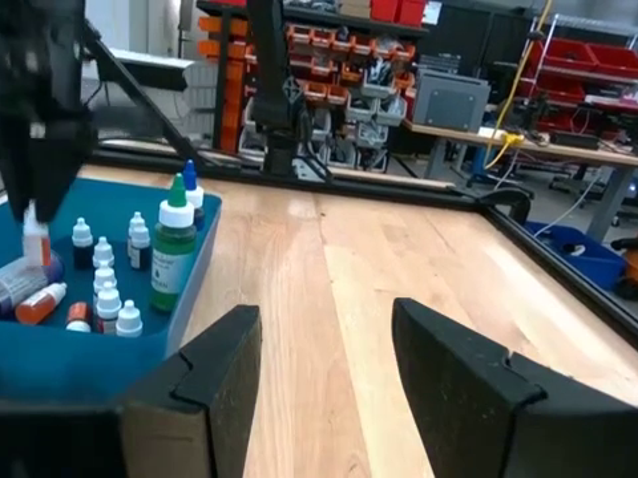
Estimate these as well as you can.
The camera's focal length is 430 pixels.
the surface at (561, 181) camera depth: 4.24 metres
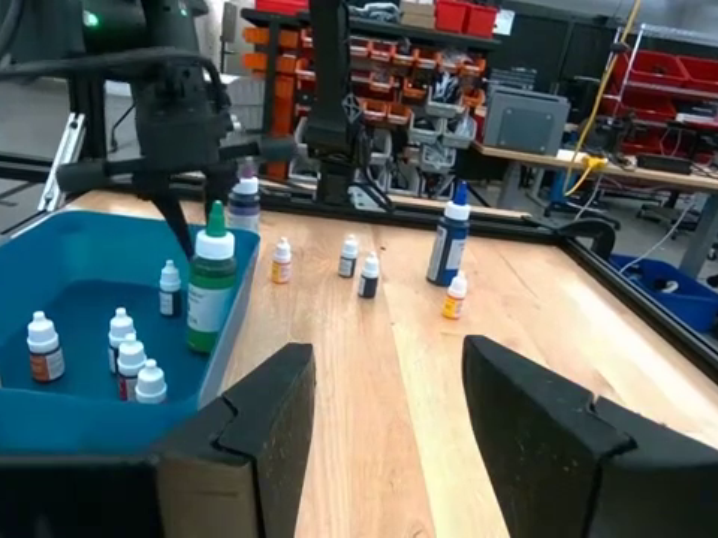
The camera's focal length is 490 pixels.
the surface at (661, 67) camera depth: 3.58 metres
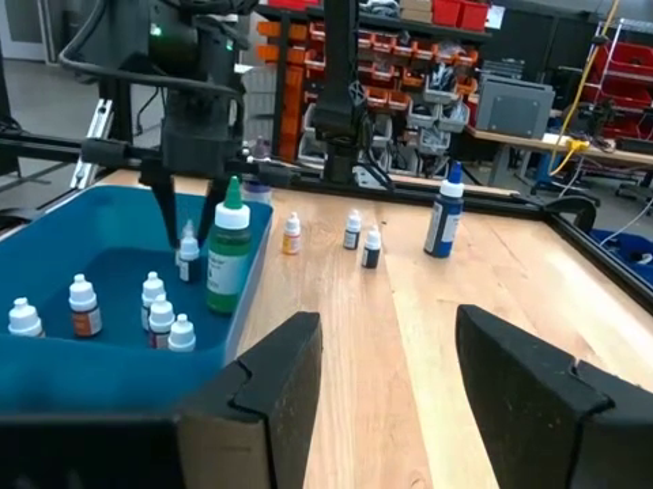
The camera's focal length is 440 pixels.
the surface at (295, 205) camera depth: 0.67 metres
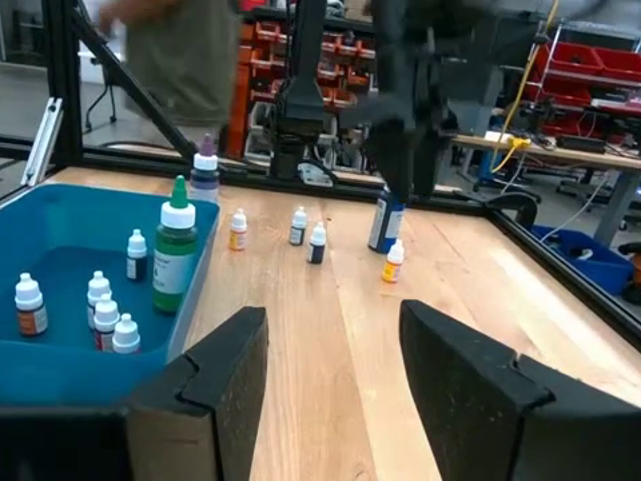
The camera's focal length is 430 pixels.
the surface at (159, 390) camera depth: 0.06 metres
